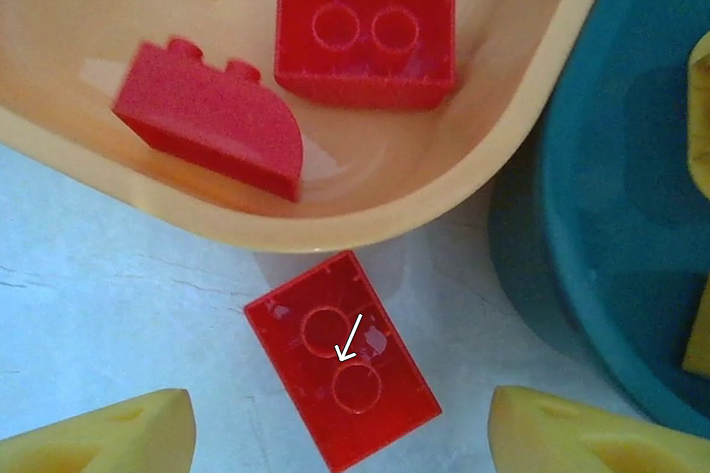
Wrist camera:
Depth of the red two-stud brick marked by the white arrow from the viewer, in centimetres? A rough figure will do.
12 centimeters.
